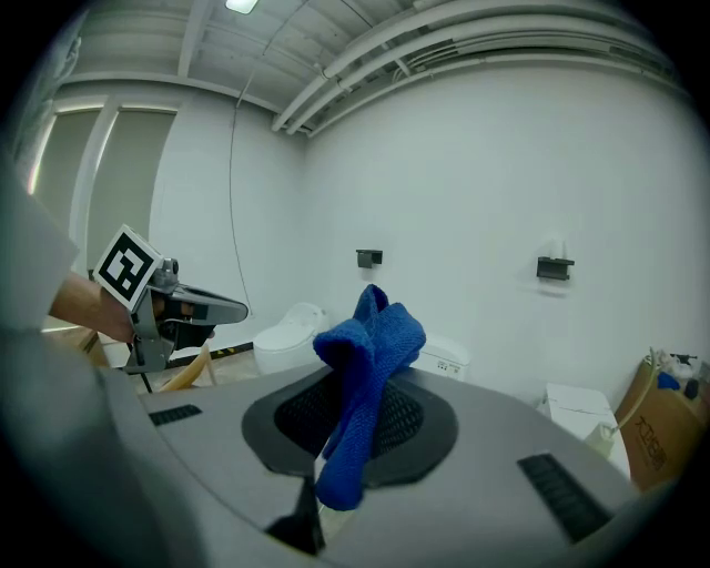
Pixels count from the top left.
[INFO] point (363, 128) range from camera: 115.0 cm
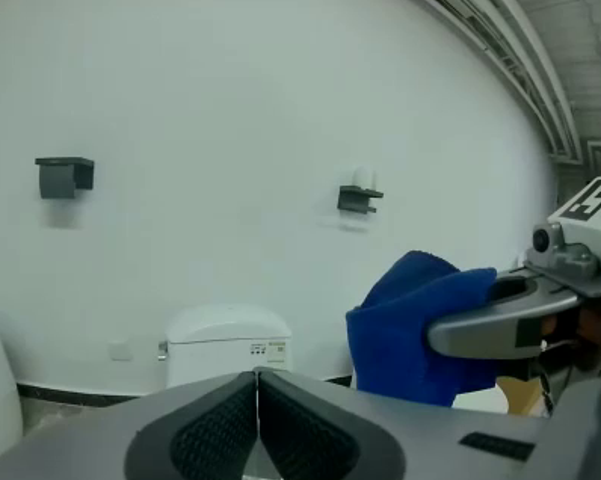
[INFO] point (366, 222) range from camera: 105.3 cm
